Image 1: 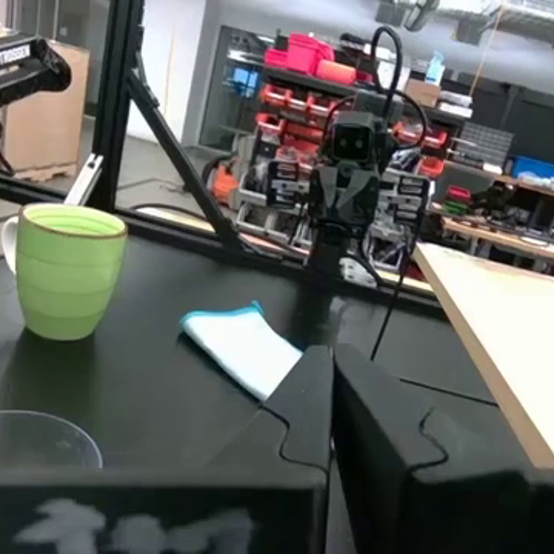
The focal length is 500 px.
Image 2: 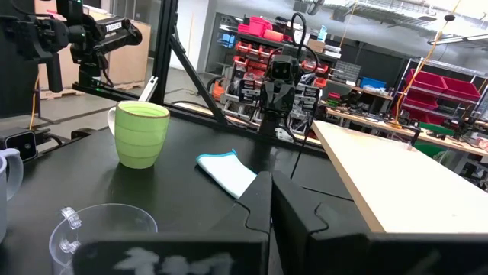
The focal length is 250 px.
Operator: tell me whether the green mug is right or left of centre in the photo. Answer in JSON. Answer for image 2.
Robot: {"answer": "left"}
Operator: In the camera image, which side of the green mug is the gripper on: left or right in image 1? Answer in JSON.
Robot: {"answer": "right"}
